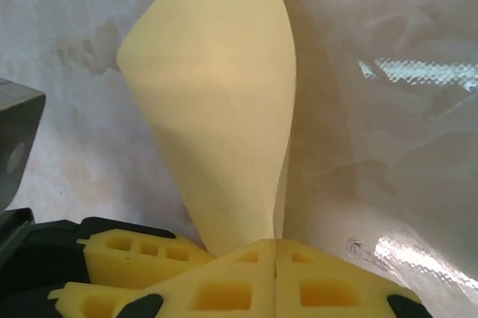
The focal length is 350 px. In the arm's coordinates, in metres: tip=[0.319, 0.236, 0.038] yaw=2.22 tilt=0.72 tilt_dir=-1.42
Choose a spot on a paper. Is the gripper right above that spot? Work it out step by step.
Paper: at (206, 60)
Going straight down, the gripper lands at: (330, 221)
Gap right in the image ~ -0.052 m
Gap up in the image ~ 0.054 m
Image right, in the arm's axes = (cos(yaw), sin(yaw)) = (cos(2.22), sin(2.22)) = (-0.605, 0.797)
Image up, in the arm's axes = (-sin(yaw), cos(yaw)) = (-0.797, -0.605)
Move = gap right * image right + gap up * image up = -0.052 * (-0.605, 0.797) + 0.054 * (-0.797, -0.605) = (-0.012, -0.074) m
Goal = tip + move = (0.319, 0.236) + (-0.012, -0.074) = (0.307, 0.162) m
Length of the move = sqrt((-0.012)**2 + (-0.074)**2) = 0.075 m
Lined up (within 0.02 m)? 0.075 >= 0.02, so no
